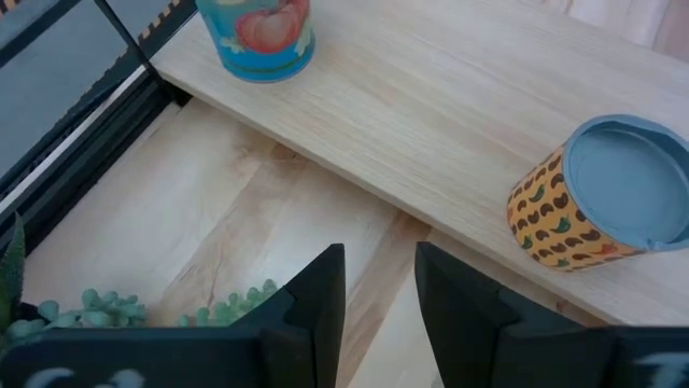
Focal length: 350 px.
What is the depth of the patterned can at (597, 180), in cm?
15.6
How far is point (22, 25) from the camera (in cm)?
141.6
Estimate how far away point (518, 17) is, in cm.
25.8
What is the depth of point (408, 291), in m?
0.231
